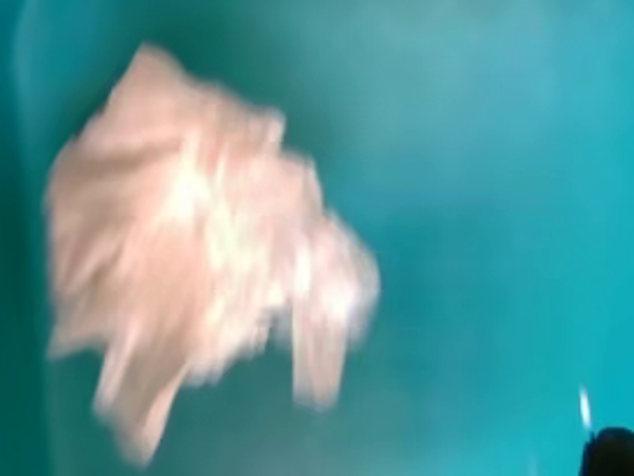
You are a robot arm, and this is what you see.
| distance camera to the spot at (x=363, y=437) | 198 millimeters. |
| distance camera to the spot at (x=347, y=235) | 185 millimeters. |
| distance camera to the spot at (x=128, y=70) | 167 millimeters. |
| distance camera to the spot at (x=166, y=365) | 159 millimeters. |
